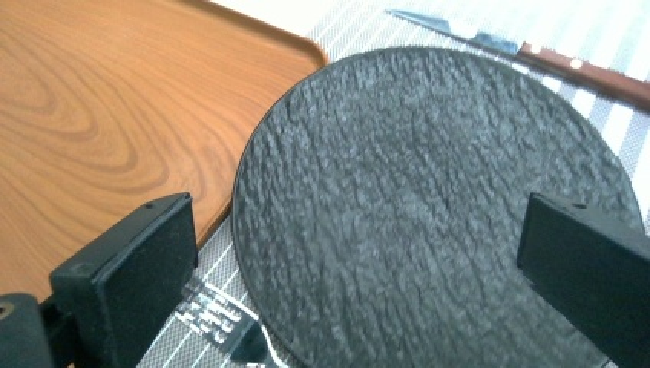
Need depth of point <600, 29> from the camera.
24.9 centimetres
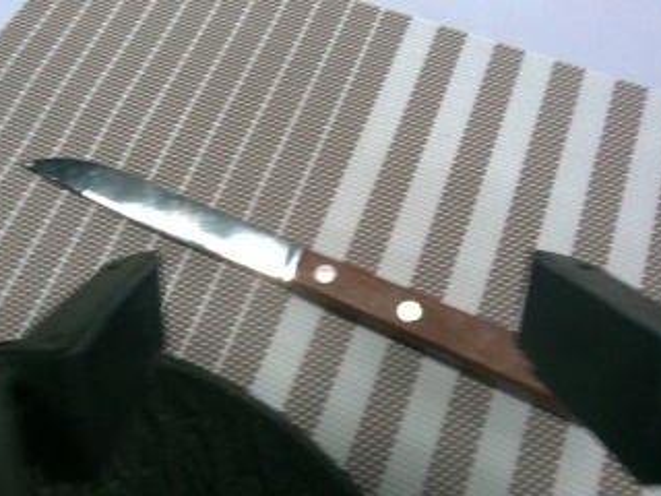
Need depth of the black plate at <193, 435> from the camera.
11.3 centimetres
